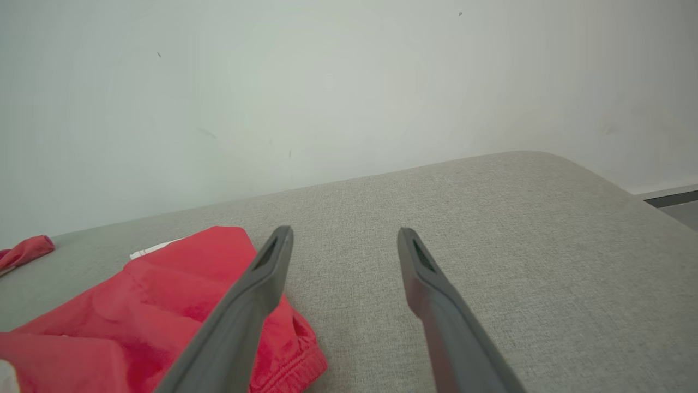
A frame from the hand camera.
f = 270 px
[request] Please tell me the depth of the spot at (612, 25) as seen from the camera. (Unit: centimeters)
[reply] 45.1 centimeters
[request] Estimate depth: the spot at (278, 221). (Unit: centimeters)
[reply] 32.9 centimeters
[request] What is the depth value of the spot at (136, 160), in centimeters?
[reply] 59.0 centimeters
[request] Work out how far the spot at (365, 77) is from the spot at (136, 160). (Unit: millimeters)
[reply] 533 millimeters
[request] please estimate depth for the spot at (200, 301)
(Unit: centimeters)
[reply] 19.3 centimeters
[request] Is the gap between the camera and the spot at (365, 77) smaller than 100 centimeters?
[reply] yes
